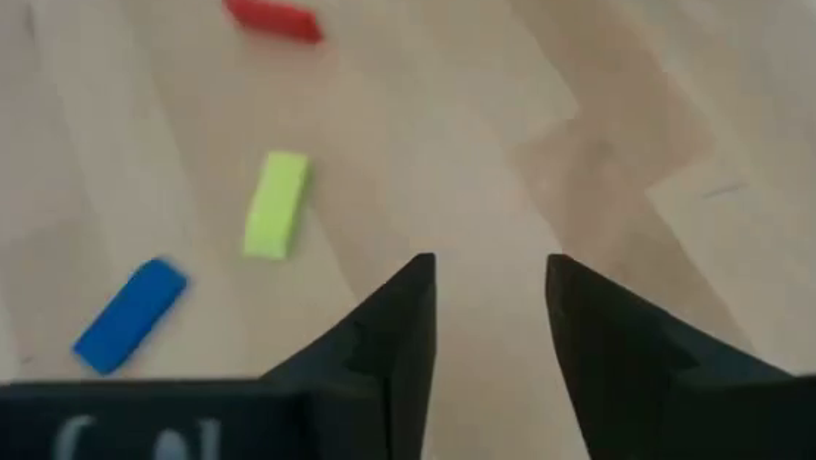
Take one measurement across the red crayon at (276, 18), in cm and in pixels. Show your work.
Actual size ≈ 5.3 cm
Edges: (225, 7), (322, 29)
Size in pixels = √((322 - 225)² + (29 - 7)²) = 99 px
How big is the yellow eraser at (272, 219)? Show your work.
Actual size ≈ 5.0 cm
Edges: (263, 257), (289, 153)
Size in pixels = √((289 - 263)² + (257 - 153)²) = 107 px
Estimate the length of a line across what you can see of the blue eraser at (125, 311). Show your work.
Actual size ≈ 2.2 cm
Edges: (111, 300), (150, 331)
Size in pixels = √((150 - 111)² + (331 - 300)²) = 50 px
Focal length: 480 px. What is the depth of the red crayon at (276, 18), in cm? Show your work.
Depth = focal length × actual size / size in pixels = 480 × 5.3 / 99 = 25.7 cm
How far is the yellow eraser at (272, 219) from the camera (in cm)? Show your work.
Depth = focal length × actual size / size in pixels = 480 × 5.0 / 107 = 22.4 cm
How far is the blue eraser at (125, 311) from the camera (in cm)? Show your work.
Depth = focal length × actual size / size in pixels = 480 × 2.2 / 50 = 21.1 cm
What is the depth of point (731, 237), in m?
0.216
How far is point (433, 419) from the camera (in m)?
0.196
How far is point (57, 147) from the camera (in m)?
0.240
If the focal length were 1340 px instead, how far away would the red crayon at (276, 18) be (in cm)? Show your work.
Depth = focal length × actual size / size in pixels = 1340 × 5.3 / 99 = 71.7 cm
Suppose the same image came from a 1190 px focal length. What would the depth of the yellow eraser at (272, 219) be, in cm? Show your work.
Depth = focal length × actual size / size in pixels = 1190 × 5.0 / 107 = 55.6 cm
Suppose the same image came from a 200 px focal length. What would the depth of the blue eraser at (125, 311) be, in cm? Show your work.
Depth = focal length × actual size / size in pixels = 200 × 2.2 / 50 = 8.8 cm
